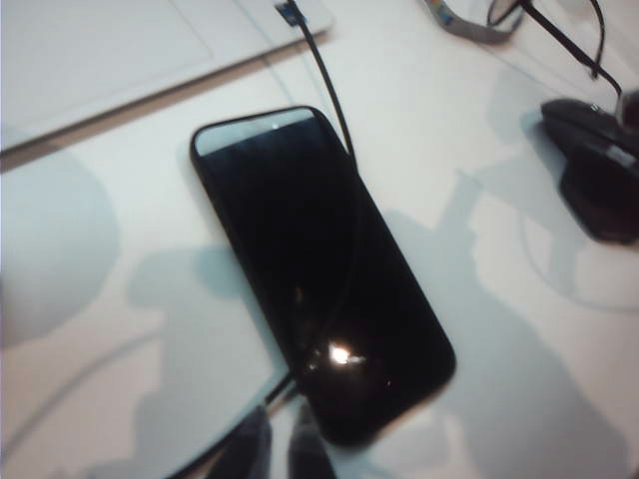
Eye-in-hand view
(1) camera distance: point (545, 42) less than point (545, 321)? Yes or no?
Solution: no
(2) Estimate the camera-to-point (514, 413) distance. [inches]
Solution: 9.5 in
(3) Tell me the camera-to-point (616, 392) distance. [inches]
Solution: 10.8 in
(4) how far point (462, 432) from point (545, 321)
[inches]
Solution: 3.7 in
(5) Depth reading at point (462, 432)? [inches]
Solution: 8.9 in
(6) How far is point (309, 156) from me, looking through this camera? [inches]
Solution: 9.6 in
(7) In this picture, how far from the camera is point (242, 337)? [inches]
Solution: 8.0 in
